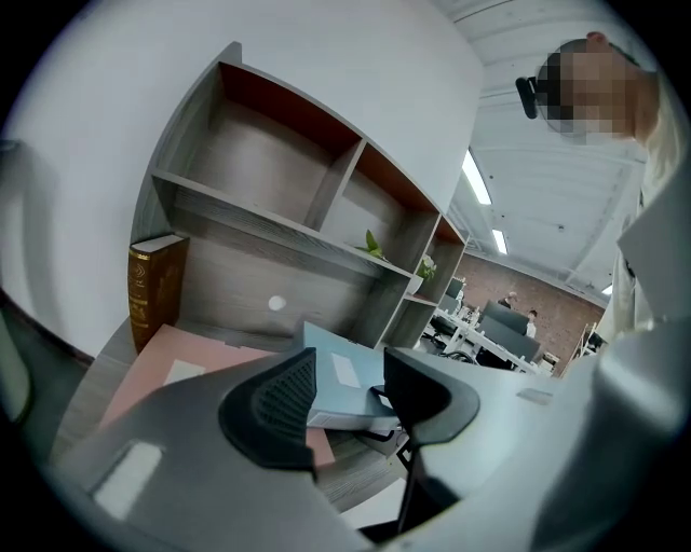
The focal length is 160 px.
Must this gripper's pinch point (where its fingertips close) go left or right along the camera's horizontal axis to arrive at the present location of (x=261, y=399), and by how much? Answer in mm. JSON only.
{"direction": "left", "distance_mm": 40}

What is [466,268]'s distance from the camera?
4559 mm

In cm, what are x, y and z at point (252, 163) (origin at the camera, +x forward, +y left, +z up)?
(28.9, 21.0, 24.4)

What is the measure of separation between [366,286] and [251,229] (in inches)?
15.75

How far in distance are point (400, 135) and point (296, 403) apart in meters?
0.66

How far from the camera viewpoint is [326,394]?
9.07 inches

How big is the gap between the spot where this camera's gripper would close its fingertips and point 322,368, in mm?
222

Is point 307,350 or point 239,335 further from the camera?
point 239,335

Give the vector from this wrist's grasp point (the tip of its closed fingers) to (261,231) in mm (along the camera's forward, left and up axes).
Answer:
(232, 204, 150)

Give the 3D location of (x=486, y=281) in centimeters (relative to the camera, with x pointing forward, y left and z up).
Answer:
(400.5, -417.0, -25.6)

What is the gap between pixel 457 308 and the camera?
2.17 meters

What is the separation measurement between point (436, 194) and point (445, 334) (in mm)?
3098

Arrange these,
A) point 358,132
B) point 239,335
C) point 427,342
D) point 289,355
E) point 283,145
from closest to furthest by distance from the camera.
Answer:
point 289,355
point 358,132
point 283,145
point 239,335
point 427,342

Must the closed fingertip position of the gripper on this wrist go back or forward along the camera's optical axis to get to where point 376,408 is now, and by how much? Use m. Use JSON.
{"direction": "forward", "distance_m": 0.147}

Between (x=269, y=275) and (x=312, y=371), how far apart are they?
0.36m

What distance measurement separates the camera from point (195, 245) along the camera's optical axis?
289 millimetres

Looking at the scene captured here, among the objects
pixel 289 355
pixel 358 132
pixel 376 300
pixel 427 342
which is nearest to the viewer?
pixel 289 355

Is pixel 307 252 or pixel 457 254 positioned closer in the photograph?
pixel 307 252

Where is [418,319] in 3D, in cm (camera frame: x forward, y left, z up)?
(65.5, -30.7, -20.0)

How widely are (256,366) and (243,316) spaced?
428 mm

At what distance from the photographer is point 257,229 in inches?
13.23

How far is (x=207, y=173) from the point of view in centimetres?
25.1

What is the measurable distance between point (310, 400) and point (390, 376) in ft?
0.17

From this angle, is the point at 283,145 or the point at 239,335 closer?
the point at 283,145

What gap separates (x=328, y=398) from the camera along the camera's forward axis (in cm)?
22.4

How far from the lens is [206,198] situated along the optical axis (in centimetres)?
25.9

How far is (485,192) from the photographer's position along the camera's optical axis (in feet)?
5.35
